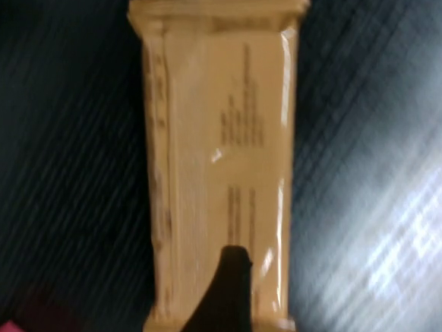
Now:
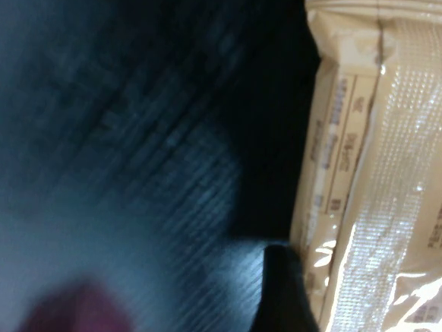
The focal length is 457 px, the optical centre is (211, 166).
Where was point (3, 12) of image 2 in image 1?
out of view
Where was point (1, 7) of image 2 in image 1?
out of view
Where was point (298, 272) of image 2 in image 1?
on the gripper
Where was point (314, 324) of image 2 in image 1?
on the gripper
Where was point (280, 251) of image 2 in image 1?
on the gripper
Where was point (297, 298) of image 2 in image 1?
on the gripper
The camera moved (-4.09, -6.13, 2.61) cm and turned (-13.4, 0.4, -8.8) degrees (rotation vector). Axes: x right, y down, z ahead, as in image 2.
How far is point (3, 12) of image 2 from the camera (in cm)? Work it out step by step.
Match in image 1: out of view, so can't triangulate
Depth by eye ≈ 12.5 cm
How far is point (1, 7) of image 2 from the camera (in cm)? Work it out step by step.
Match in image 1: out of view, so can't triangulate
Depth by eye ≈ 12.5 cm
